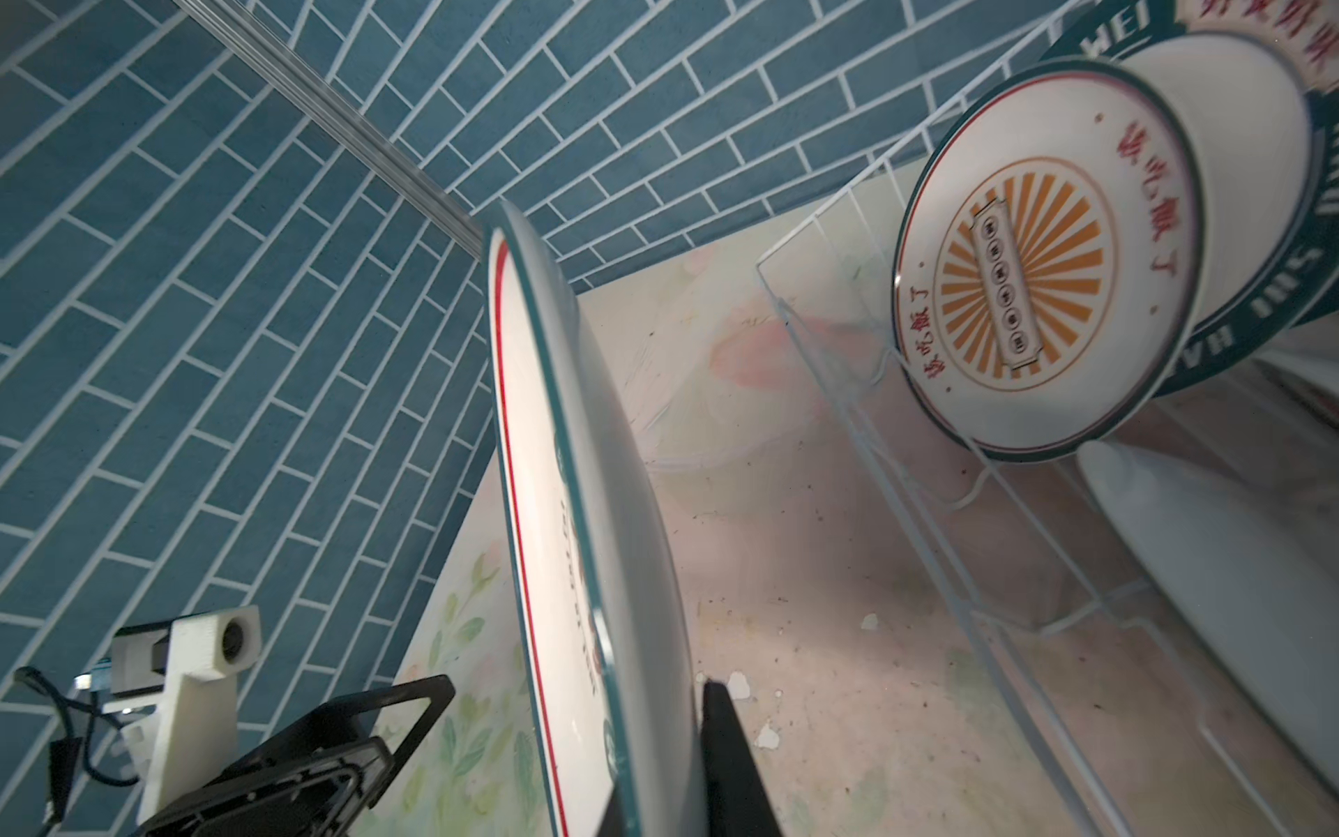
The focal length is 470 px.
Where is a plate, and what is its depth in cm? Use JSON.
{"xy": [1057, 187], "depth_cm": 22.6}
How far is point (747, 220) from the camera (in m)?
0.61
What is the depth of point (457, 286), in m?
0.74
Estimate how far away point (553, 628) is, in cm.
18.5
